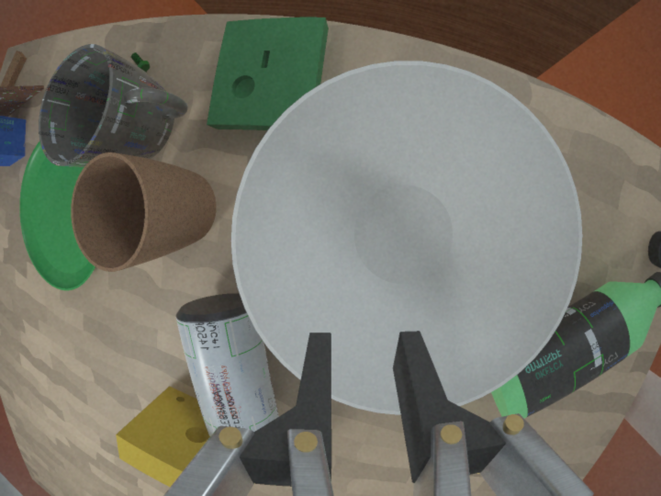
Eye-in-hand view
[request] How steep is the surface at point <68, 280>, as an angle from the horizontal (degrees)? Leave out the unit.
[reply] 31
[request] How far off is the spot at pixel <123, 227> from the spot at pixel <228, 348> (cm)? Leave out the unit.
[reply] 13.0
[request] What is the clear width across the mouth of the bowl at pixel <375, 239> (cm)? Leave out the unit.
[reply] 20.3
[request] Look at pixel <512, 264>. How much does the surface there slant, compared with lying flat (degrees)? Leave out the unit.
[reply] 50
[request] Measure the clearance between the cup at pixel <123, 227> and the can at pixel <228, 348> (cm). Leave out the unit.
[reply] 4.3
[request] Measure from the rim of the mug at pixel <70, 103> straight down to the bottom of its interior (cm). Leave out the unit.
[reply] 9.2
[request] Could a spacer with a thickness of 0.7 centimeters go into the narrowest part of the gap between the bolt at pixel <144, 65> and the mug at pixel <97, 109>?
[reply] Yes.
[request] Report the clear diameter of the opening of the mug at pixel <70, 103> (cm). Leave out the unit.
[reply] 9.0
